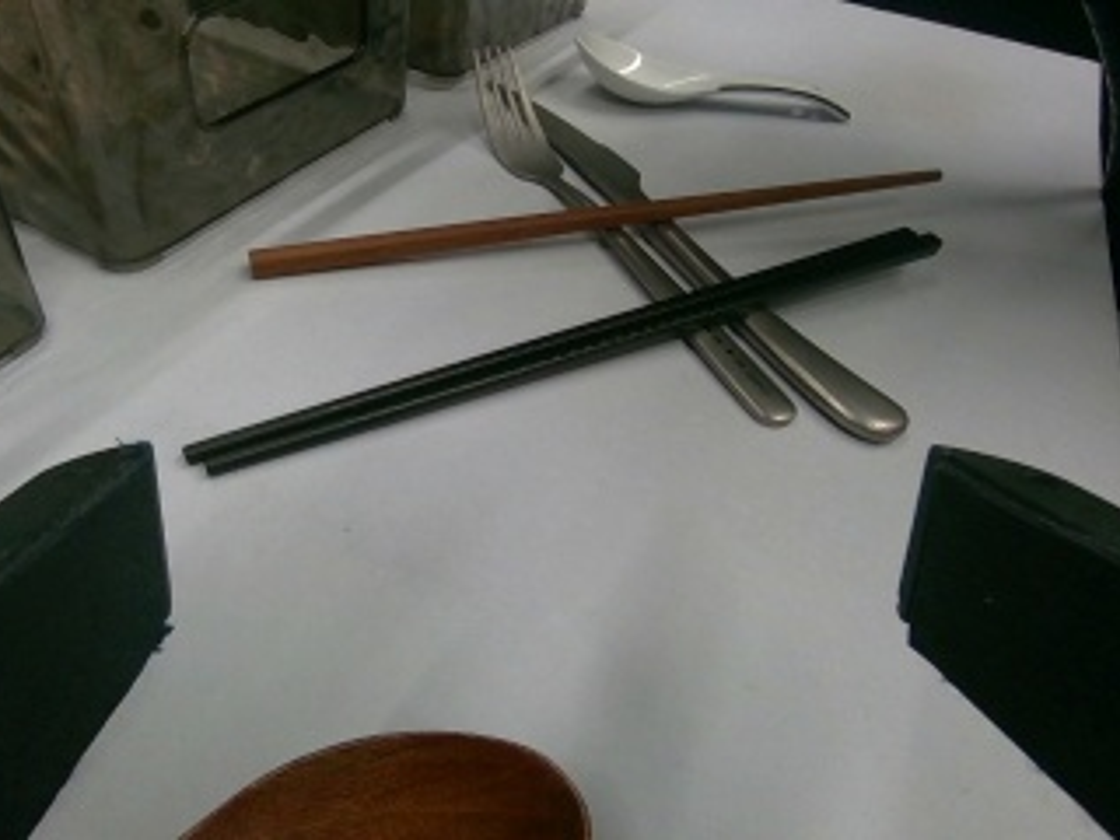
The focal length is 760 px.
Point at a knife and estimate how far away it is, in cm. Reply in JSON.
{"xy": [838, 393], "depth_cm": 20.6}
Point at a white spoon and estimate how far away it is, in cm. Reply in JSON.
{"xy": [642, 78], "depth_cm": 32.6}
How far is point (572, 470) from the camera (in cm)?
18.5
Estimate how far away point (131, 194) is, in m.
0.207
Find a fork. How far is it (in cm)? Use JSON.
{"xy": [523, 152], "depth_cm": 28.5}
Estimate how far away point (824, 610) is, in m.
0.164
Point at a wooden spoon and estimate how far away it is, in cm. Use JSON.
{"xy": [411, 785], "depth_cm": 12.0}
